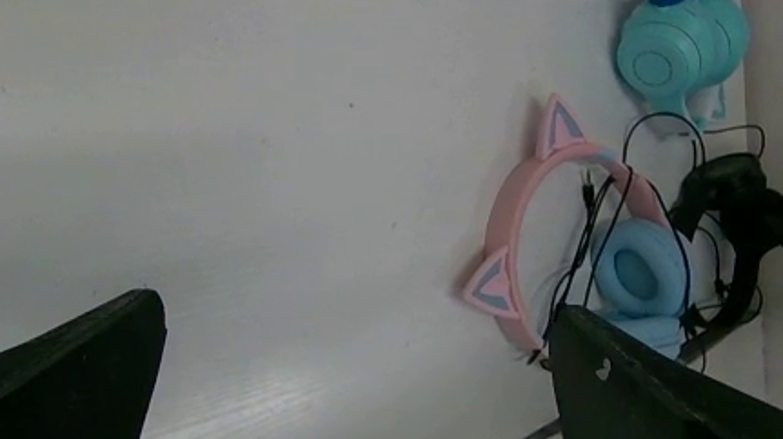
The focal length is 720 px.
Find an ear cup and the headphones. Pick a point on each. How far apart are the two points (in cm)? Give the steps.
Ear cup: at (642, 278), depth: about 57.7 cm
Headphones: at (685, 39), depth: about 56.8 cm
Gap across the image: about 19.5 cm
Depth gap = 57.7 - 56.8 = 0.9 cm
Total distance = sqrt(gap across the image^2 + depth gap^2) = sqrt(19.5^2 + 0.9^2) = 19.5 cm
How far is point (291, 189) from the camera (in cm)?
40.9
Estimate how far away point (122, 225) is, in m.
0.346
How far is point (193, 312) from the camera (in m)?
0.372
